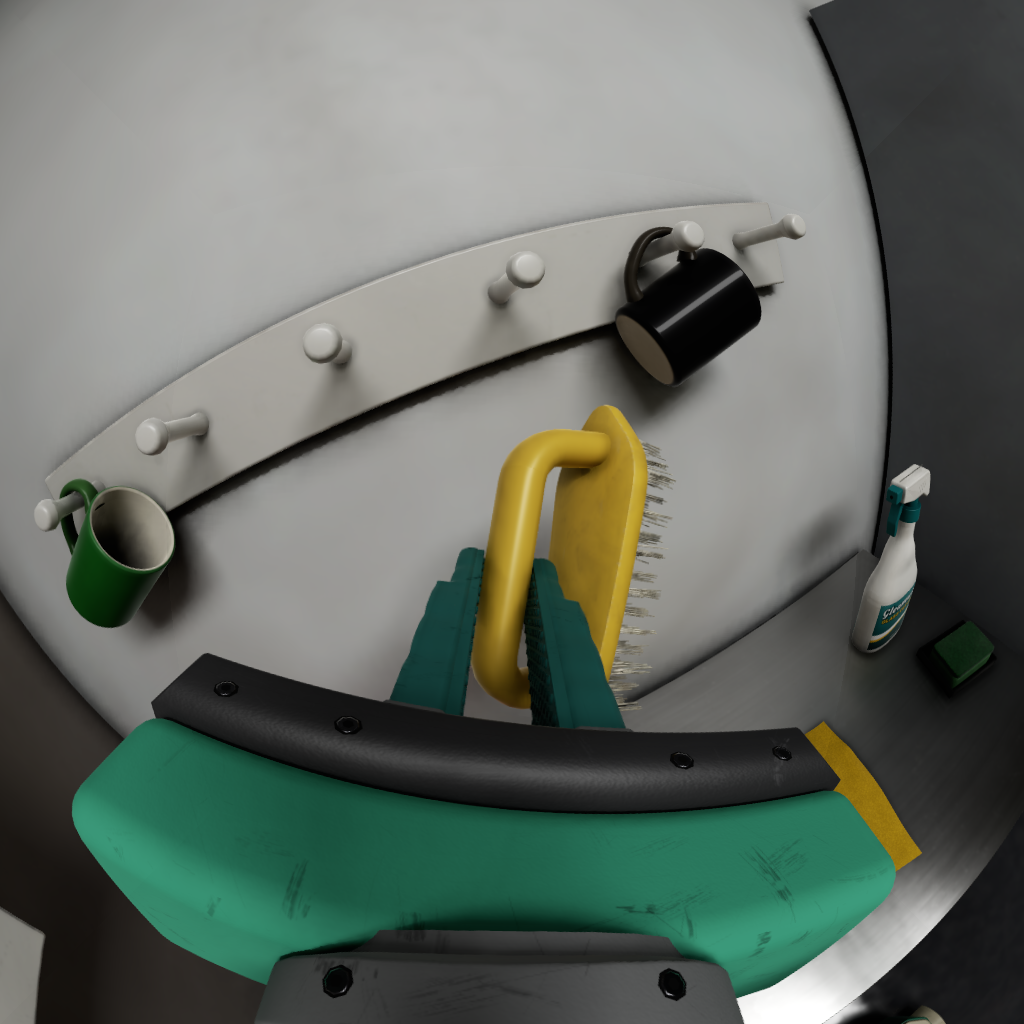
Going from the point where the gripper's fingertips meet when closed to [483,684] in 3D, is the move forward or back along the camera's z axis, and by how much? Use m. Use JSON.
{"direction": "back", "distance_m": 0.023}

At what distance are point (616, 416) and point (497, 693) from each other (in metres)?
0.143

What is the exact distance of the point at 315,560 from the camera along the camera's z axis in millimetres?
364

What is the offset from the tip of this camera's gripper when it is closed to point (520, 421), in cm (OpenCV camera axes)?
(1.1, -10.7, 16.2)

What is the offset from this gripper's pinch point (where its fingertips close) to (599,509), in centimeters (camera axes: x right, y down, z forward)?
(4.6, -3.2, 0.2)

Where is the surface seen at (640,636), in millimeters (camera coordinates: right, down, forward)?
(161, 156, 520)

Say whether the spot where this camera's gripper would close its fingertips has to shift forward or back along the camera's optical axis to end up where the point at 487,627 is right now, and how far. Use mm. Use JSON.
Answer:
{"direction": "back", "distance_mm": 25}

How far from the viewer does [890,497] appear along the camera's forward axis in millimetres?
352

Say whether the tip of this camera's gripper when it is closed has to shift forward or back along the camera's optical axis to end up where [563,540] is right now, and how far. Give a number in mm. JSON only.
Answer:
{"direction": "forward", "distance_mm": 22}

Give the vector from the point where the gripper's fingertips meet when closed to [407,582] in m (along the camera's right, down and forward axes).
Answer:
(-0.094, 0.035, 0.193)

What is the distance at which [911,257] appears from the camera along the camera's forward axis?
35.1 cm

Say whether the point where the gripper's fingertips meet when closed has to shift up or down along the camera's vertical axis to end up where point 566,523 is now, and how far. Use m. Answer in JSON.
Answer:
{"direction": "up", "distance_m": 0.025}

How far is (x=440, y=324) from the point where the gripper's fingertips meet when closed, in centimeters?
19.8

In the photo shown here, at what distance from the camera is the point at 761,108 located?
287mm

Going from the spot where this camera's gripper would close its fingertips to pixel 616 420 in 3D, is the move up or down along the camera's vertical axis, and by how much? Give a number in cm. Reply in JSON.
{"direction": "up", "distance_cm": 7.6}

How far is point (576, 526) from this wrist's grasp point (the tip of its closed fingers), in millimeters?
46

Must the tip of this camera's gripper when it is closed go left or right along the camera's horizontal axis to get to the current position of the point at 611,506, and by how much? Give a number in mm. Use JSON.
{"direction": "right", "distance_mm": 50}

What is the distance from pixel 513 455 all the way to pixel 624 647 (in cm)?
10.7

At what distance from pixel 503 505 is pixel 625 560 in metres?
0.059

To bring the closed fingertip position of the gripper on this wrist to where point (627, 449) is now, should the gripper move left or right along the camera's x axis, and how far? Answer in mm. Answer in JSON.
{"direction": "right", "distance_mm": 58}
